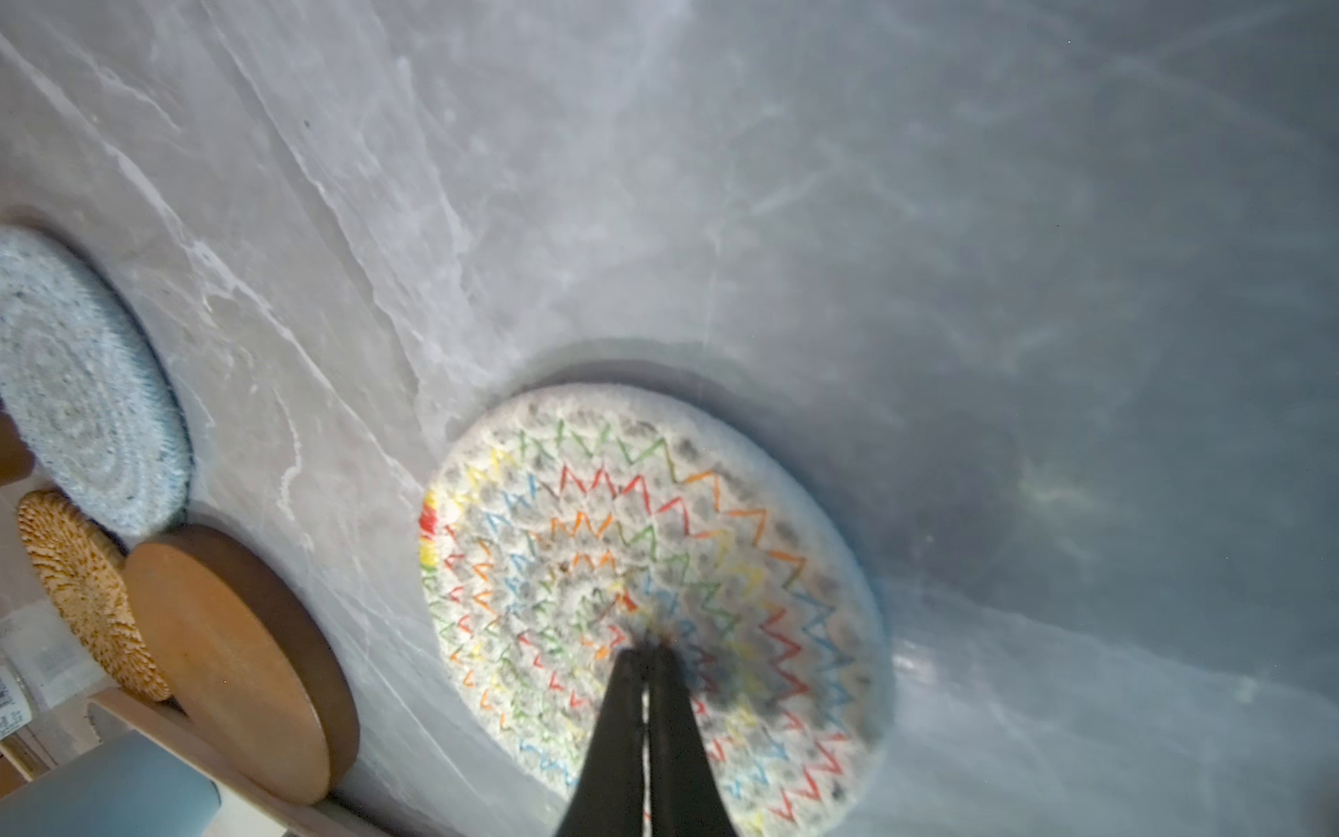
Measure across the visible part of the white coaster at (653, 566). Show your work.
True size ≈ 9.9 cm
Edges: (419, 553), (881, 653)
Size in the image = √((881 − 419)² + (653 − 553)²) = 473 px
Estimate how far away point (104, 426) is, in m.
0.158
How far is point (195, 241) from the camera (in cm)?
12.1
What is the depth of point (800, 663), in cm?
8.3
